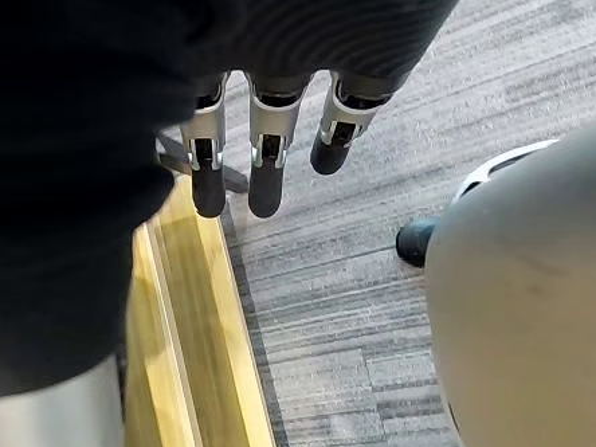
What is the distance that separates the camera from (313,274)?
1.882ft

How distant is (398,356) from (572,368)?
1.537 ft

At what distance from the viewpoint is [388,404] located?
0.549m

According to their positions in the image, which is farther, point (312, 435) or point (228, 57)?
point (312, 435)

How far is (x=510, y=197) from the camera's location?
119 millimetres

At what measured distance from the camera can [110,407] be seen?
60 millimetres

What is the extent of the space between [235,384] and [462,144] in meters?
0.409

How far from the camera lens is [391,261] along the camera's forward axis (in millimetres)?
554

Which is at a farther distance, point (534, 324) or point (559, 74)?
point (559, 74)

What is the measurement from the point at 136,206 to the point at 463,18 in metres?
0.584

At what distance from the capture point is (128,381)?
329 millimetres

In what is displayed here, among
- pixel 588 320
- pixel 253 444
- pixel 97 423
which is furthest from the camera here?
pixel 253 444

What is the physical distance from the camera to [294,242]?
57.9 cm

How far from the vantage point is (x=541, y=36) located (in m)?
0.511

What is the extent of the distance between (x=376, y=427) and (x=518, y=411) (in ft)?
1.609

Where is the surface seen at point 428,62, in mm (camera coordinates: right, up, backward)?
(162, 205, -540)

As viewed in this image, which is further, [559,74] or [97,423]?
[559,74]

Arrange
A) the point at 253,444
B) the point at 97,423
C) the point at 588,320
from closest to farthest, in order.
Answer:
the point at 97,423
the point at 588,320
the point at 253,444

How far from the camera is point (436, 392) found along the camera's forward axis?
0.540 metres

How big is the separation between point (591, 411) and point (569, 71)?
513 millimetres

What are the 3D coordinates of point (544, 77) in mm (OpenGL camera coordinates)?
(279, 169, -510)

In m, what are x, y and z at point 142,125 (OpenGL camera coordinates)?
(-0.019, 0.012, -0.046)

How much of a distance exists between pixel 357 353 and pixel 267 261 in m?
0.173
